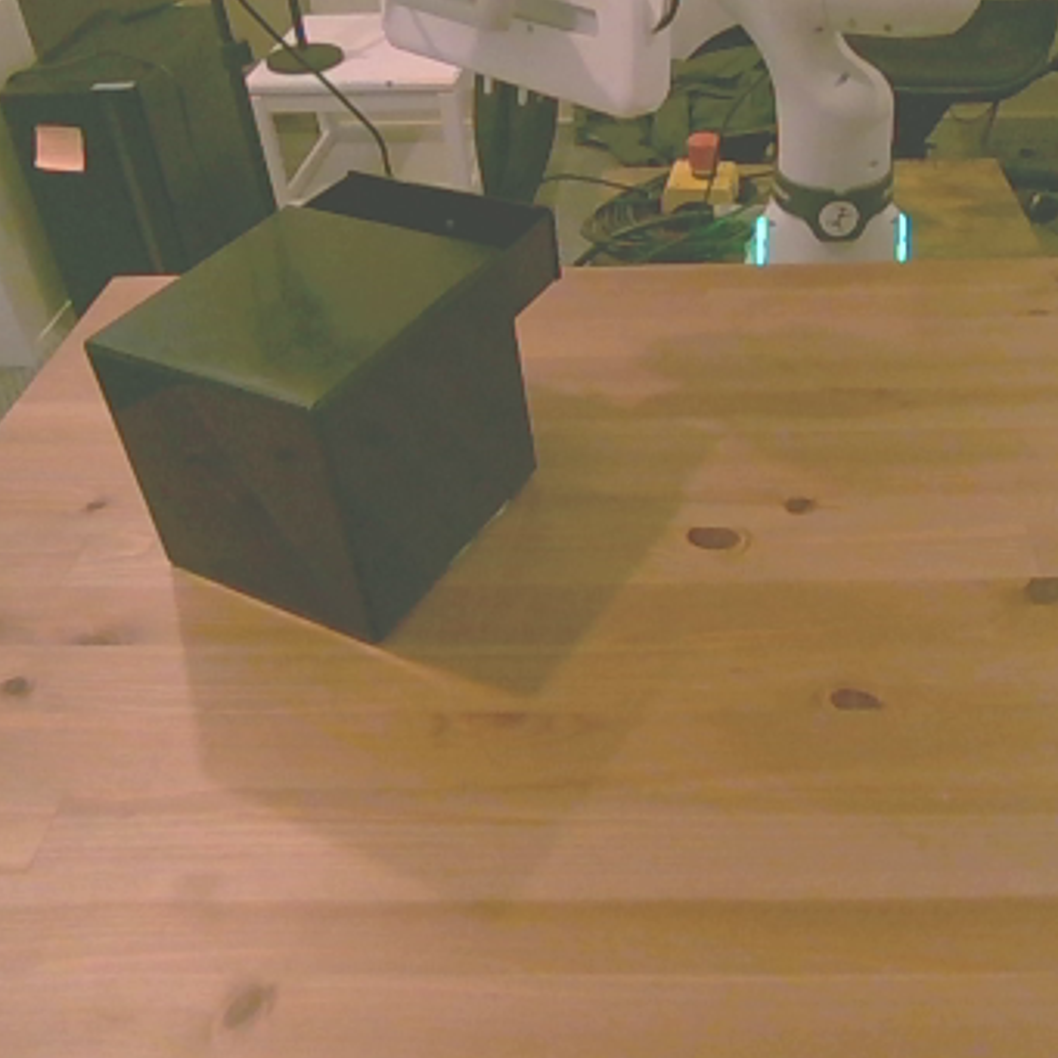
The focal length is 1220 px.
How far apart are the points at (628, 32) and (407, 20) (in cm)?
17.0
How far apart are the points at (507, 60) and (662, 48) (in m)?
0.097
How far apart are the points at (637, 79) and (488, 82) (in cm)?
11.6
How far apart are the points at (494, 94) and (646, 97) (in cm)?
11.1
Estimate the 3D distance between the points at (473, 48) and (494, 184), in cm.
8.2
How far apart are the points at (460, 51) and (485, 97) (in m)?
0.030
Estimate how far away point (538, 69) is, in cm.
68.8
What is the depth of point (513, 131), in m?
0.723
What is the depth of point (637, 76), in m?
0.650
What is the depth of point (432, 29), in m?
0.728
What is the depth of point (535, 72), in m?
0.690
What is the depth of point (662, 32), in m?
0.658
